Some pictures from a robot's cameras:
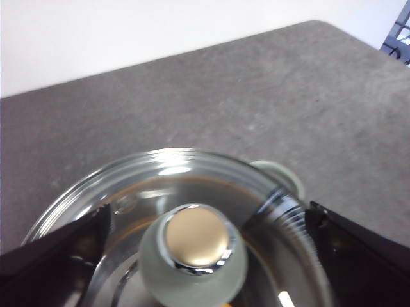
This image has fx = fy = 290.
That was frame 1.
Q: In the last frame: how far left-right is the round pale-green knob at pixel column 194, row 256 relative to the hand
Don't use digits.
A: left one centimetre
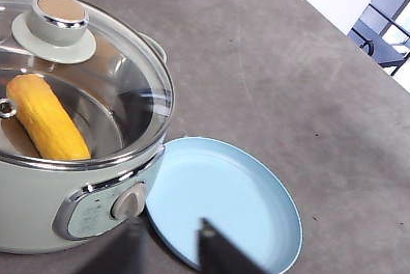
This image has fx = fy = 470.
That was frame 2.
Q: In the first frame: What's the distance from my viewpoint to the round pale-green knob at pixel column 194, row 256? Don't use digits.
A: seventeen centimetres
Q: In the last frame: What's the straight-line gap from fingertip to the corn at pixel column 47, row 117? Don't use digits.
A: thirty-three centimetres
